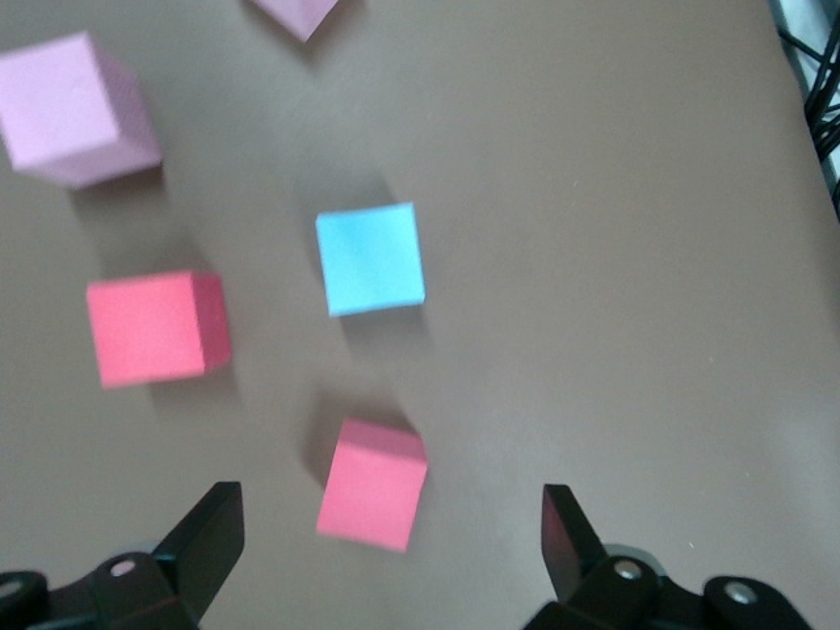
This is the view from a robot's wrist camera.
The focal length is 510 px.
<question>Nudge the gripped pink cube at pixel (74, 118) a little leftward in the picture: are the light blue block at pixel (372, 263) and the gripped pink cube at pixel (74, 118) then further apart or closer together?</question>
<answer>further apart</answer>
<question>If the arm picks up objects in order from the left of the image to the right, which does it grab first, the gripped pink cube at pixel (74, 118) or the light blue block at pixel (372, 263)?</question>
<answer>the gripped pink cube</answer>
